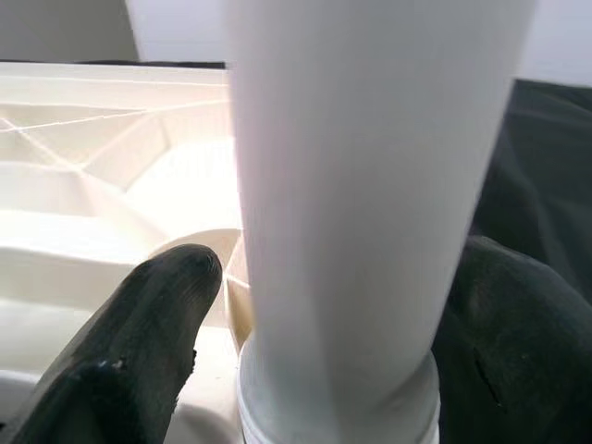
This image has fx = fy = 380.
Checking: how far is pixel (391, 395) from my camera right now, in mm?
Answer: about 69 mm
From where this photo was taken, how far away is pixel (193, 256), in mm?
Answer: about 86 mm
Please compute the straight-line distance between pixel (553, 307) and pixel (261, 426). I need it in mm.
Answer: about 60 mm
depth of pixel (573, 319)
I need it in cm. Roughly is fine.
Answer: about 6 cm
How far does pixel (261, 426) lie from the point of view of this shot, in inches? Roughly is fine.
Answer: about 3 in
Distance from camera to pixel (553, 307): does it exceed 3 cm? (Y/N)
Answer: Y
